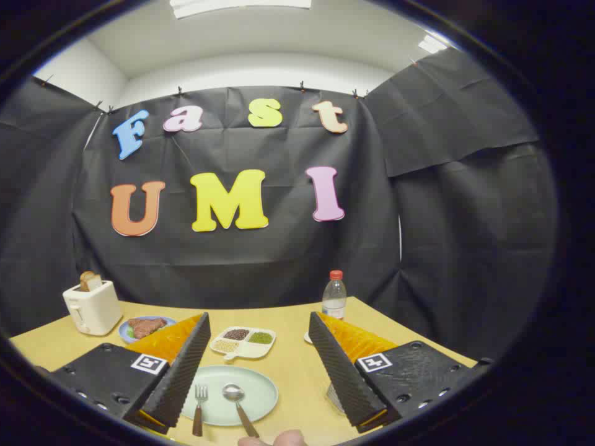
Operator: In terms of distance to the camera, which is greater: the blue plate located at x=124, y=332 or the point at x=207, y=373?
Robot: Of the blue plate located at x=124, y=332 and the point at x=207, y=373, the one farther from the camera is the blue plate located at x=124, y=332.
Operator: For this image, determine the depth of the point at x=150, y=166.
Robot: From the look of it, the point at x=150, y=166 is 76cm from the camera.
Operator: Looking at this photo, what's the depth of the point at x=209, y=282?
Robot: The camera sees the point at x=209, y=282 at a depth of 79cm.
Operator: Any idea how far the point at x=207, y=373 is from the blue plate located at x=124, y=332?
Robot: A string stretched from the point at x=207, y=373 to the blue plate located at x=124, y=332 would measure 32cm.
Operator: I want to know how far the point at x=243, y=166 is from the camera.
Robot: The range from the camera to the point at x=243, y=166 is 88cm.
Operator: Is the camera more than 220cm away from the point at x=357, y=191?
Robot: no
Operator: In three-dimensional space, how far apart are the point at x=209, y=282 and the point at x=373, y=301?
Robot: The vector from the point at x=209, y=282 to the point at x=373, y=301 has a length of 84cm.
